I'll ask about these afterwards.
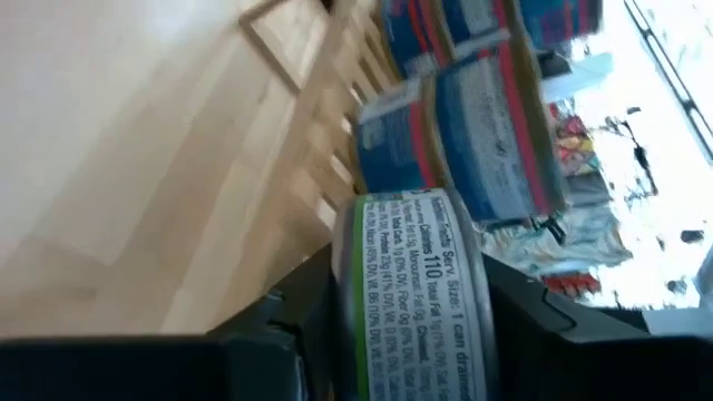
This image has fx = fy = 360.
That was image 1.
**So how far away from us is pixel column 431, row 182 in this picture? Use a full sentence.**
The distance between the lens and pixel column 431, row 182 is 0.163 meters.

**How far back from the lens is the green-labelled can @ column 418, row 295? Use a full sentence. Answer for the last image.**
In camera coordinates, the green-labelled can @ column 418, row 295 has a depth of 0.083 meters.

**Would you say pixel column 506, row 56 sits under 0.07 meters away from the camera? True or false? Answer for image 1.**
False

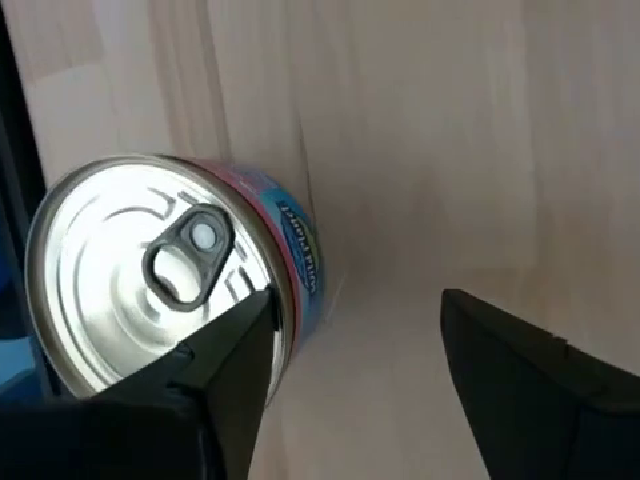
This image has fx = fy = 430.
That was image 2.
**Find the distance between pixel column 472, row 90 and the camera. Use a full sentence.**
Pixel column 472, row 90 lies at roughly 0.119 meters from the camera.

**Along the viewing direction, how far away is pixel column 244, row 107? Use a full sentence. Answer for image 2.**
The estimated depth of pixel column 244, row 107 from the camera is 0.143 meters.

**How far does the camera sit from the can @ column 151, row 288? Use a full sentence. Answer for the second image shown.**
The scene depth at the can @ column 151, row 288 is 0.112 meters.

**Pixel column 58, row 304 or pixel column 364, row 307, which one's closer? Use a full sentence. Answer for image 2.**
Pixel column 364, row 307 and pixel column 58, row 304 differ in depth, and the closer of them is pixel column 58, row 304.

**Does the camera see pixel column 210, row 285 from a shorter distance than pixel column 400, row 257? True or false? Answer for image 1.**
False

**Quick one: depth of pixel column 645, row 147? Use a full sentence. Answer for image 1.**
The camera sees pixel column 645, row 147 at a depth of 3.757 meters.

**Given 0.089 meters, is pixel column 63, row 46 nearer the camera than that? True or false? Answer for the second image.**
False

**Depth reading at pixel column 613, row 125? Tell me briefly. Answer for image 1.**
The scene depth at pixel column 613, row 125 is 3.848 meters.

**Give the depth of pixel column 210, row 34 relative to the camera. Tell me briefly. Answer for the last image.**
The scene depth at pixel column 210, row 34 is 0.141 meters.

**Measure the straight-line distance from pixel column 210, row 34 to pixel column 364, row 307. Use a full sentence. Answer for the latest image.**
Measured in 3D, the distance from pixel column 210, row 34 to pixel column 364, row 307 is 0.103 meters.

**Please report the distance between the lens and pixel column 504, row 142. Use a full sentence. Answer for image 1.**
From the lens, pixel column 504, row 142 is about 0.149 meters away.

